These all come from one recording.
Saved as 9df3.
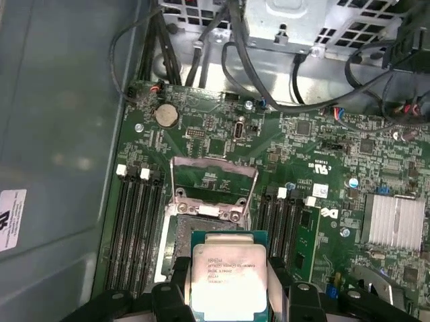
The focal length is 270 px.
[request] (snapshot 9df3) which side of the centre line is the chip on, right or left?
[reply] Right.
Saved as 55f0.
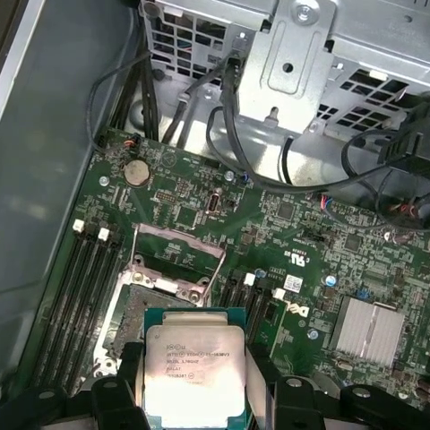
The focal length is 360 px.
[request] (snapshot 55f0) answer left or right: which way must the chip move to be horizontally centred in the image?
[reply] Left.
